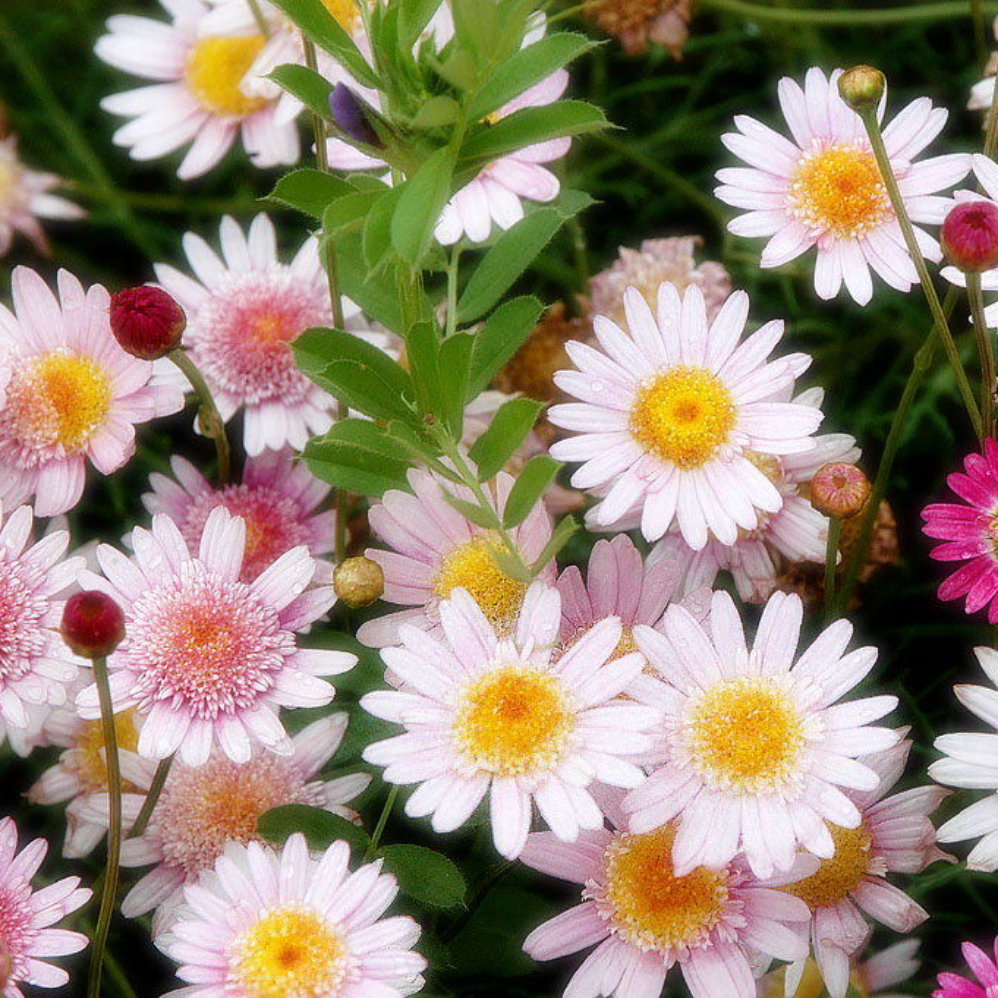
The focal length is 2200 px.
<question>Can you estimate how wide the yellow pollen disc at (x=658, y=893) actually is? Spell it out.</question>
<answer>two centimetres</answer>
